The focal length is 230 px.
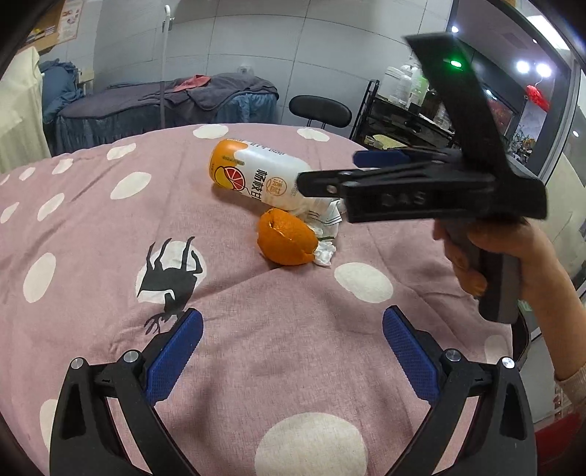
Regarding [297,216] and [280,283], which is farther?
[297,216]

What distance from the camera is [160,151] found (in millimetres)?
322

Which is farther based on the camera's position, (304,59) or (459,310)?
(304,59)

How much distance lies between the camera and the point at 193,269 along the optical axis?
17.2 centimetres

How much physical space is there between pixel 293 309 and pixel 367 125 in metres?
0.728

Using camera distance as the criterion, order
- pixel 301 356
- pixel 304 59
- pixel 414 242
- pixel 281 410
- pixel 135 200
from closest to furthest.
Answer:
1. pixel 281 410
2. pixel 301 356
3. pixel 135 200
4. pixel 414 242
5. pixel 304 59

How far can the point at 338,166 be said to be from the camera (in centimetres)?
34.3

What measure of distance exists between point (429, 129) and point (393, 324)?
0.814m

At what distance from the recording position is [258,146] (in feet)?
0.765

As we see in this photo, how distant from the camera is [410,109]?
2.103 feet

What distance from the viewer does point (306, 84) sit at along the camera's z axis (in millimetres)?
1054

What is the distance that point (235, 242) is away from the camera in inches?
8.27

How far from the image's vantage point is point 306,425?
0.101 metres

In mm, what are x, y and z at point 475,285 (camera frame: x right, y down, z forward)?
(141, 35, 129)

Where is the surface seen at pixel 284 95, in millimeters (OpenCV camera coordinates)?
(-52, -829, 1126)

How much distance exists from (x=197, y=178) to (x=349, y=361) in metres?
0.268

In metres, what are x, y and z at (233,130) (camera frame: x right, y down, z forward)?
(-0.114, -0.208, 0.389)

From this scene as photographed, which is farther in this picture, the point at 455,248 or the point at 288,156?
the point at 288,156

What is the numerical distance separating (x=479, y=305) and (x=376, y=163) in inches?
6.65

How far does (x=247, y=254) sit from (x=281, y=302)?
0.058 metres

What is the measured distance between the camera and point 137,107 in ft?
2.066

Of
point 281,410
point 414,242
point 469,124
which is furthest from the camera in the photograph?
point 414,242

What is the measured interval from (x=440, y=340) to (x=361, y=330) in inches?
2.98
